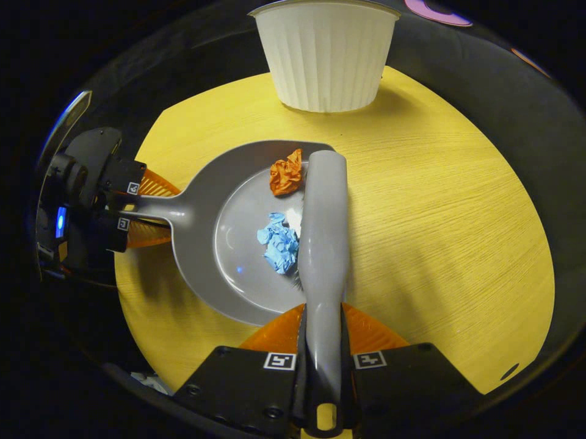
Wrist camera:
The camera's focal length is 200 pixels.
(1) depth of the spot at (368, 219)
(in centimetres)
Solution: 22.0 cm
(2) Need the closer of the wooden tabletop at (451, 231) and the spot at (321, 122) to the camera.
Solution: the wooden tabletop at (451, 231)
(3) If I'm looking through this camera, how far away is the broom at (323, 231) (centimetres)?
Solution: 11.9 cm
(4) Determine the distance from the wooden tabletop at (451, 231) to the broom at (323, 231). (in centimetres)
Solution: 19.9 cm
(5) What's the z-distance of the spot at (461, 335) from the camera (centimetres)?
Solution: 13.7 cm
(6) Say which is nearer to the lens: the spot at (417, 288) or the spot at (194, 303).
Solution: the spot at (417, 288)
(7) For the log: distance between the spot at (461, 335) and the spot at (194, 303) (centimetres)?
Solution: 36.6 cm
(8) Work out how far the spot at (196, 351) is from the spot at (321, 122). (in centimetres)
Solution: 46.0 cm
